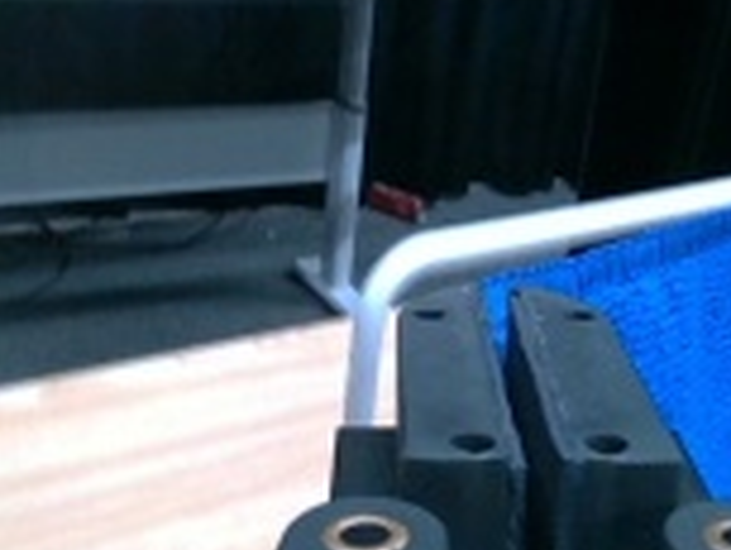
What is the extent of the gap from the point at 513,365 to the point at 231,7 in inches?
82.17

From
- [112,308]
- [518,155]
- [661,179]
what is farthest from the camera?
[518,155]

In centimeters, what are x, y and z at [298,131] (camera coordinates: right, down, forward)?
(-12.0, -25.7, 188.2)

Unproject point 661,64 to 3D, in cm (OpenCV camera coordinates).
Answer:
(44.7, -31.6, 156.2)

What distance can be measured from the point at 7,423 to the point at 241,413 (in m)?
0.11

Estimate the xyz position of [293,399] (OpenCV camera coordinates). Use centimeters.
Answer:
(-3.7, 6.4, 52.9)

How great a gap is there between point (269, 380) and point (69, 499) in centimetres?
13.3

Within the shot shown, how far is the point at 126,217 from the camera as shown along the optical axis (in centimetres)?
223.1

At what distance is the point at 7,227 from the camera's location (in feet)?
6.94

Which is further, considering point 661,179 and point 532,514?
point 661,179

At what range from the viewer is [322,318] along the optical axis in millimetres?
1939

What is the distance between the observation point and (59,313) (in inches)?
73.25

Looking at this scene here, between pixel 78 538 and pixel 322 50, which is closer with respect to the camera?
pixel 78 538

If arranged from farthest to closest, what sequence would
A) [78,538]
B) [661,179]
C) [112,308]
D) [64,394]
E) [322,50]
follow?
[322,50], [112,308], [661,179], [64,394], [78,538]

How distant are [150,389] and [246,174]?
1369 millimetres

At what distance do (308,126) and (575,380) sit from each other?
182.2 cm

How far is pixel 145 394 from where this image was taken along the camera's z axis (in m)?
0.52

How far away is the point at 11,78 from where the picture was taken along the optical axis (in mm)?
1945

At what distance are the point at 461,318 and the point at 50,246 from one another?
208.8cm

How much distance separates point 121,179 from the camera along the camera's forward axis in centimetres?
176.3

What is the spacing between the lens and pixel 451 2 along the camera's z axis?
2.42 metres

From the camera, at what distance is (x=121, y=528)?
42.9cm

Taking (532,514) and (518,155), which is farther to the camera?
(518,155)
